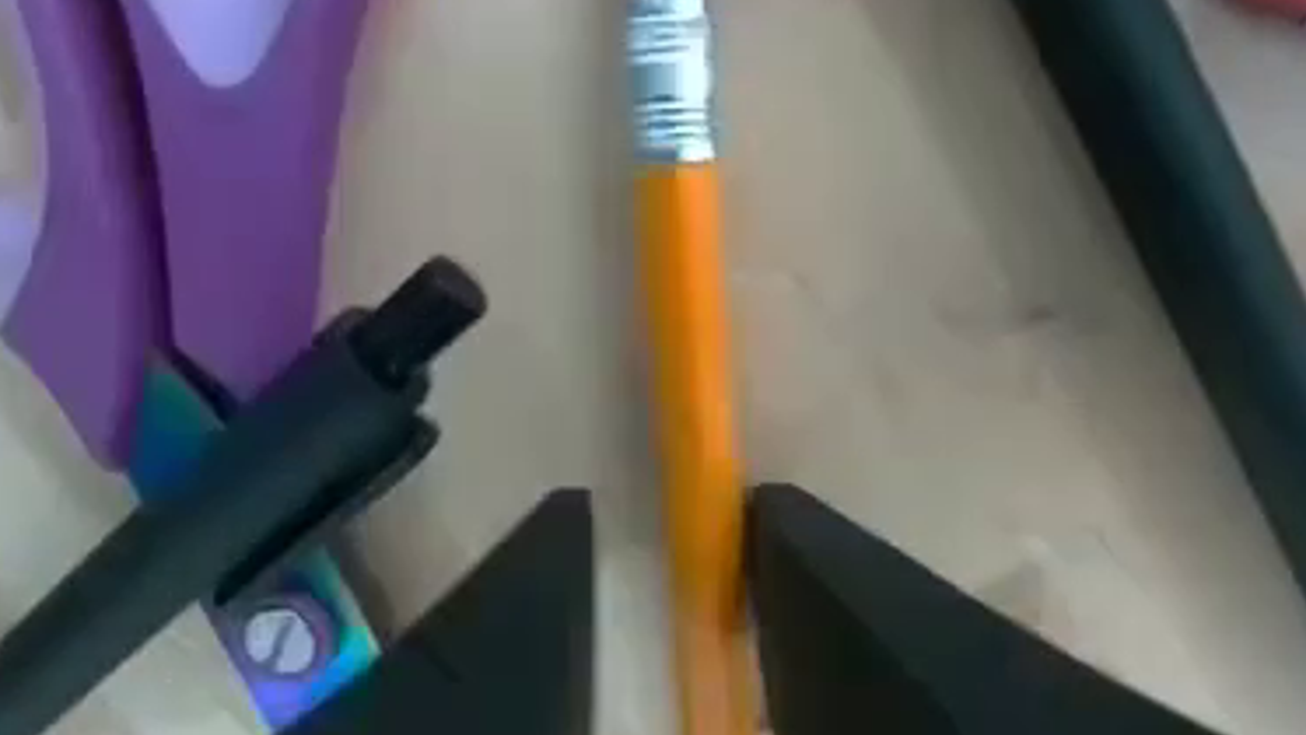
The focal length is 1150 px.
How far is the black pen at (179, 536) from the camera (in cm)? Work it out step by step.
Physical size: about 1.2 cm
Edge pixels: (147, 500), (232, 598)
Apparent size = sqrt((232 - 147)^2 + (598 - 500)^2) = 130 px
Distance from the camera = focal length * physical size / apparent size = 1150 * 1.2 / 130 = 10.6 cm
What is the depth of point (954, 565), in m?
0.10
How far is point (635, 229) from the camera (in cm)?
9.5
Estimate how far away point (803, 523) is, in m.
0.10
